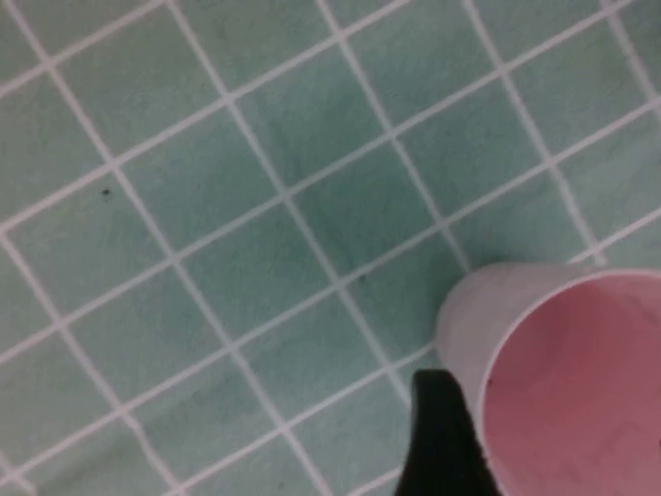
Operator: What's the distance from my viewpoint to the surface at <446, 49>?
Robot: 262 millimeters.
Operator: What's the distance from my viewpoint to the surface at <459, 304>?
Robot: 255 millimeters.
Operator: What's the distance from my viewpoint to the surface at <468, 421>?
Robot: 93 millimeters.
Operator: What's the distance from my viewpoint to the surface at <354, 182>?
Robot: 264 millimeters.
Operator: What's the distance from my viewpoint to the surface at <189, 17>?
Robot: 261 millimeters.
